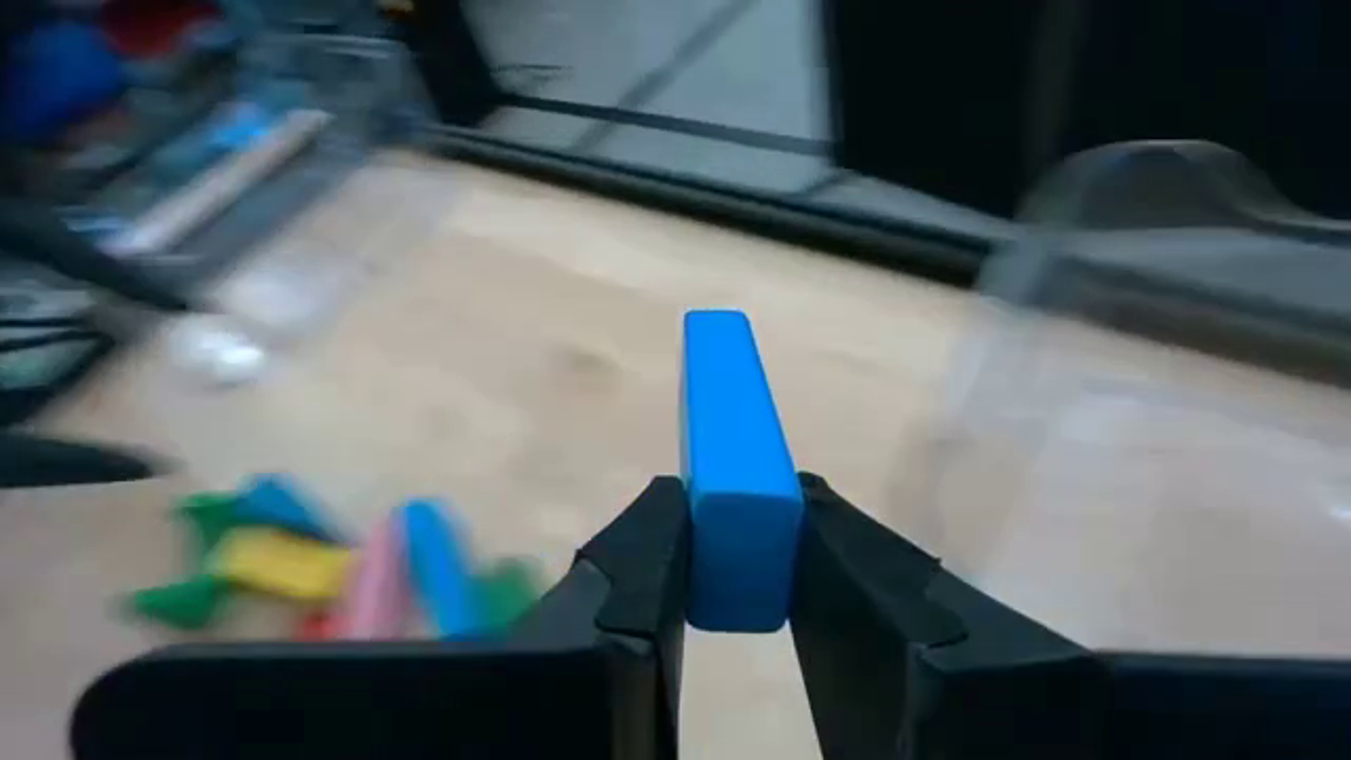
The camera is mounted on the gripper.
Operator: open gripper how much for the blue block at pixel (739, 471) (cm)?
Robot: 1.6 cm
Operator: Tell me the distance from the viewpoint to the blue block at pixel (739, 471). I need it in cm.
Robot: 9.5 cm
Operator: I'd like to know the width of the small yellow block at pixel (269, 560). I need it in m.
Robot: 0.028 m
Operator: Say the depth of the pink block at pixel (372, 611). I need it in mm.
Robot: 299 mm
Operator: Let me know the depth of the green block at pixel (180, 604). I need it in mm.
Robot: 319 mm
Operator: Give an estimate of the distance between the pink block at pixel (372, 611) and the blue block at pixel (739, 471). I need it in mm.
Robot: 264 mm
